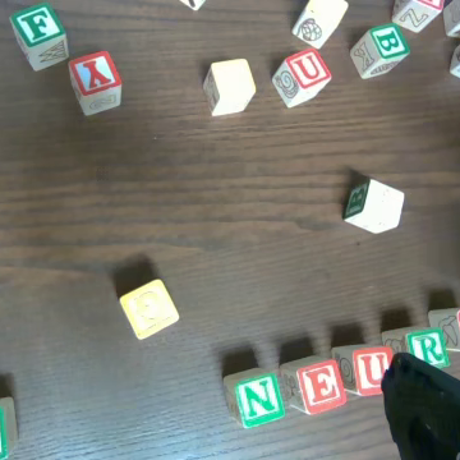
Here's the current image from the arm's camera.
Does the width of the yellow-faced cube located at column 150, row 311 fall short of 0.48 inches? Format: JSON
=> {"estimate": false}
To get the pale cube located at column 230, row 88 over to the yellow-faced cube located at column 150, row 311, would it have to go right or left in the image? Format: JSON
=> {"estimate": "left"}
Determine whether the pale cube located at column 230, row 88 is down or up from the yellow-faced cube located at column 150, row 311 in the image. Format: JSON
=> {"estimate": "up"}
